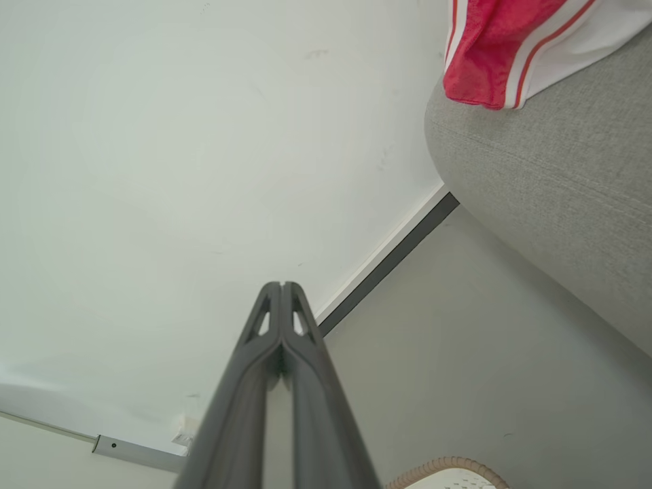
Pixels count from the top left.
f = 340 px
Give the depth of the point at (127, 437) relative to the camera.

970 millimeters.

Which object has the greater depth, the point at (559, 91) or the point at (191, 320)?

The point at (191, 320).

Can you estimate how far the point at (536, 287) is from the point at (559, 91)?

380 millimeters.

Can you measure the point at (127, 437) to the point at (191, 320)?

577 millimeters.

Range to the point at (536, 287)?

543 millimeters.

Report the depth value at the point at (17, 270).

632 millimeters.

Find the depth of the point at (75, 83).

508 millimeters.

